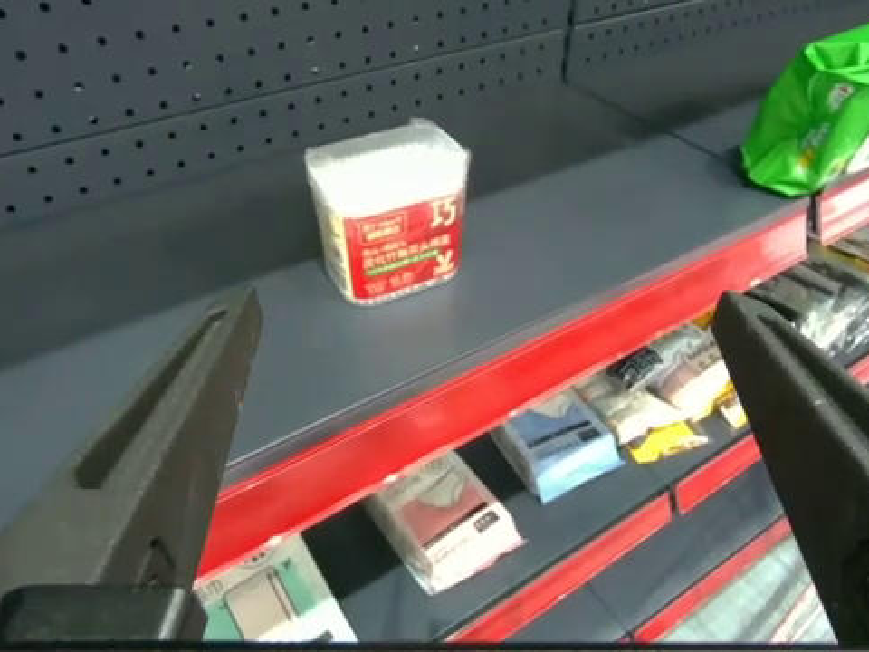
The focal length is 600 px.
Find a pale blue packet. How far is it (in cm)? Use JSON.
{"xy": [558, 444], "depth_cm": 75.6}
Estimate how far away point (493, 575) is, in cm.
68.7
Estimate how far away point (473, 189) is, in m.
0.498
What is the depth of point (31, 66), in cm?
43.7
